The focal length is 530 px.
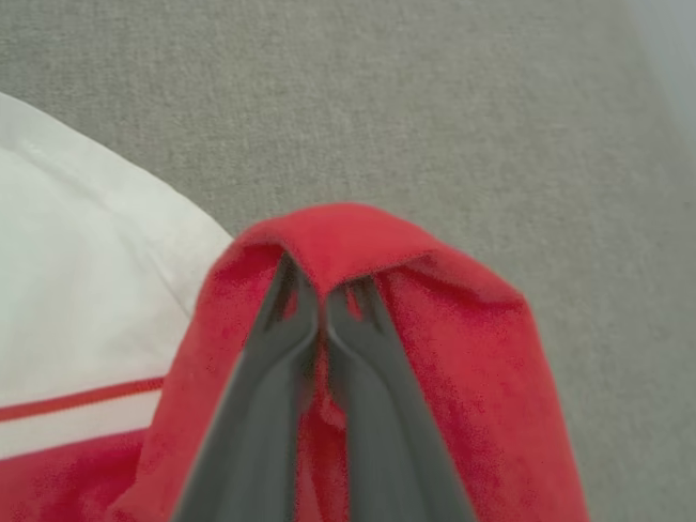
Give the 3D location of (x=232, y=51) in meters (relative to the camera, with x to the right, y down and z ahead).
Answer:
(-0.045, -0.082, 0.196)

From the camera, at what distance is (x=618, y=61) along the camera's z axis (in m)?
0.28

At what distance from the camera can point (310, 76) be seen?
20.4 cm

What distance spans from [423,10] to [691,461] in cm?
22.4

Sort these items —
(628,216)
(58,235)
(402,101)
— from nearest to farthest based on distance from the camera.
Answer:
(58,235) < (402,101) < (628,216)

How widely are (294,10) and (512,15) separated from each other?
4.51 inches

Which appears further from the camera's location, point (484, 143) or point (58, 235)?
point (484, 143)

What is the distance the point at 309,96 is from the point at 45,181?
0.10 m

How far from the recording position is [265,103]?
7.68 inches

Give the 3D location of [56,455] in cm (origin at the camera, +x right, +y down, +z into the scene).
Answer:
(-8.0, 5.3, 14.1)

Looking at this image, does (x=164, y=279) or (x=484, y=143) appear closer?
(x=164, y=279)

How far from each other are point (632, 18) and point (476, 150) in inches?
6.54

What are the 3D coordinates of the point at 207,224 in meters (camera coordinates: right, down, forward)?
(-0.047, -0.013, 0.172)

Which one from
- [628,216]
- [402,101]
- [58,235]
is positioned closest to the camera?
[58,235]

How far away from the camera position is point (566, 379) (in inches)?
8.26

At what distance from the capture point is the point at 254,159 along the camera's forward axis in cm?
18.8

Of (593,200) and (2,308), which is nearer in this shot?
(2,308)

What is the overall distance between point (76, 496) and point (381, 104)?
172 millimetres

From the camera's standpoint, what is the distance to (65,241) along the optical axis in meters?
0.16

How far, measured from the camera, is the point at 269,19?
0.673ft

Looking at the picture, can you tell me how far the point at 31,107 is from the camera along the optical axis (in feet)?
0.54

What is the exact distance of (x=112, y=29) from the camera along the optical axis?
0.602ft

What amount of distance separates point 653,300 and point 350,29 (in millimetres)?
179
